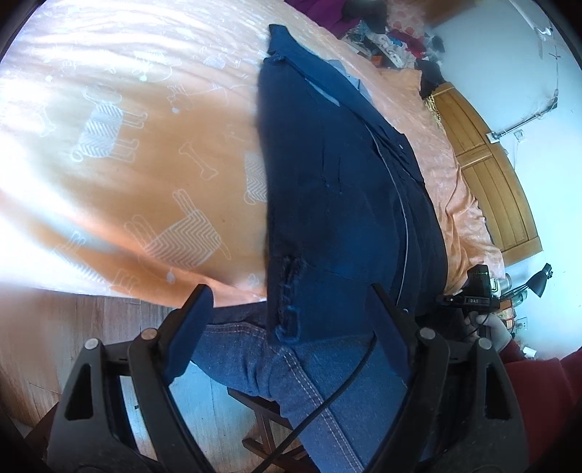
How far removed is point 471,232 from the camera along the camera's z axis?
2.297 ft

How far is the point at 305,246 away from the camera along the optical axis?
0.421ft

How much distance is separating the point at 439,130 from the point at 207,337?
4.404ft

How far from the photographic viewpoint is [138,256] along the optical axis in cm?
8.6

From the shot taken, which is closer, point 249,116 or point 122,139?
point 122,139

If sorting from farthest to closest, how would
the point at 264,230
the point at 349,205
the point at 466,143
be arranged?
1. the point at 466,143
2. the point at 349,205
3. the point at 264,230

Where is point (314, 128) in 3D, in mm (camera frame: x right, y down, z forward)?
(28, -110, 200)

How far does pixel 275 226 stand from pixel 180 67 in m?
0.141

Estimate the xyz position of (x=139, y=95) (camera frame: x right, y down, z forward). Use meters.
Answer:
(-0.085, -0.084, 0.088)

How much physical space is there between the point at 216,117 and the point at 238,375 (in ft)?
0.759

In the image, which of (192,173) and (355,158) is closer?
(192,173)

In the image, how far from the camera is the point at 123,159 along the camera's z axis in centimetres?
7.8

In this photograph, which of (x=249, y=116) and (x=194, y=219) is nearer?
(x=194, y=219)

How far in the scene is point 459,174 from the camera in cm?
78.6

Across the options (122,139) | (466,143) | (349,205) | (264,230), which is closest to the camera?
(122,139)

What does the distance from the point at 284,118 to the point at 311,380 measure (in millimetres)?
214

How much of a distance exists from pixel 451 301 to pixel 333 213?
375 mm

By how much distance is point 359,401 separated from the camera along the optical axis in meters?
0.140

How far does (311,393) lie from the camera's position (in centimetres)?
14.4

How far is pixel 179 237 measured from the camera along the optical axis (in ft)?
0.314

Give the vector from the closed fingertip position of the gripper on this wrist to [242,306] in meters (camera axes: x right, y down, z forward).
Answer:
(-0.040, 0.027, 0.068)

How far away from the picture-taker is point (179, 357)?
0.226ft

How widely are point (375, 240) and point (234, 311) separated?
152 mm

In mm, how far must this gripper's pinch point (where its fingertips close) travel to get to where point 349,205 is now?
99

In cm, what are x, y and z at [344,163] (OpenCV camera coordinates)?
(5.8, -7.7, 20.7)

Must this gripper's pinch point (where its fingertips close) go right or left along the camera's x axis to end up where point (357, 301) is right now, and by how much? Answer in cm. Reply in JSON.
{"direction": "right", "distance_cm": 5.7}

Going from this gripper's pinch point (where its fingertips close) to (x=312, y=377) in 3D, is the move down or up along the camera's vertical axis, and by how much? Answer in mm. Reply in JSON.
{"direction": "down", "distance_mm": 70}
